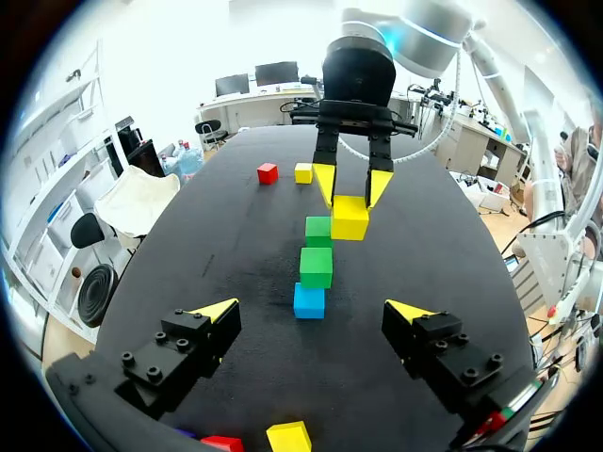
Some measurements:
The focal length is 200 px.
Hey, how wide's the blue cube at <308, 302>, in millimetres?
The blue cube at <308, 302>: about 30 mm.
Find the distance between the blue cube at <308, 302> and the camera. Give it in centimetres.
About 18.7 cm from the camera.
